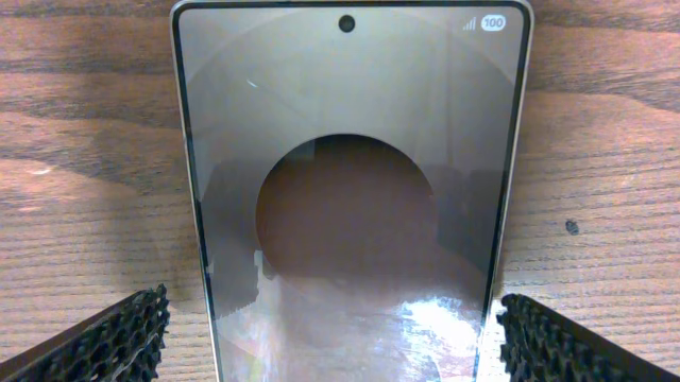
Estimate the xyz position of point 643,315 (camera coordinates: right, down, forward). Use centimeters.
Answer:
(9.1, 3.8, 10.4)

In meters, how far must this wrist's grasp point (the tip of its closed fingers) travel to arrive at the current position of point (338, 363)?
0.02

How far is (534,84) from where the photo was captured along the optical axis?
0.278 ft

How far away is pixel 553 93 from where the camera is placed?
0.09 metres

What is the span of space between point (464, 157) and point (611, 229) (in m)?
0.05

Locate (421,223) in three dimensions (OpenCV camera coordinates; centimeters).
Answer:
(2.0, 0.8, 8.7)

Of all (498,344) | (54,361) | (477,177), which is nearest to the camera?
(54,361)

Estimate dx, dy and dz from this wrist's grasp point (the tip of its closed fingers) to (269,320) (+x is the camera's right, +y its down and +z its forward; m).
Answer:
(-0.020, 0.003, 0.003)

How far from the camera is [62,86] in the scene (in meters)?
0.09

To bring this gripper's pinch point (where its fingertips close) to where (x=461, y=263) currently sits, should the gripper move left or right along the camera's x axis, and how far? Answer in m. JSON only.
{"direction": "right", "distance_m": 0.032}

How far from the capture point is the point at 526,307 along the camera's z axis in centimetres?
8.5

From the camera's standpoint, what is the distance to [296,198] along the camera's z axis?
0.09 metres

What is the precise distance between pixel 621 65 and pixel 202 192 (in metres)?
0.11

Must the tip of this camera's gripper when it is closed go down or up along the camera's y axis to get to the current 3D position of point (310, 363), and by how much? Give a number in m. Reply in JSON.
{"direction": "down", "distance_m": 0.018}

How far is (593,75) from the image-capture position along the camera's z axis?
0.274ft

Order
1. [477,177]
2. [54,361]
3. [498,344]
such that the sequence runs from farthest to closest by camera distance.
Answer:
[498,344], [477,177], [54,361]

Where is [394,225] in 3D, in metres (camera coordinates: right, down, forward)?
(0.013, 0.009, 0.088)

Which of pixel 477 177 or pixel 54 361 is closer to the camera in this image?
pixel 54 361

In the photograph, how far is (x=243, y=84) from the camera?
78 mm

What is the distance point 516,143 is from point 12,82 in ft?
0.42

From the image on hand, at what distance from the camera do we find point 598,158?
3.53 inches

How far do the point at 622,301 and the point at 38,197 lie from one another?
0.563 feet

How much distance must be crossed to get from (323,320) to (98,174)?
7.4 centimetres

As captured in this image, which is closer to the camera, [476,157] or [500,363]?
[476,157]

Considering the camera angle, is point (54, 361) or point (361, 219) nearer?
point (54, 361)

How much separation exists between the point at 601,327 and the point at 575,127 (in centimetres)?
6.4

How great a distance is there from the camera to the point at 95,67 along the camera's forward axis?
8.5cm
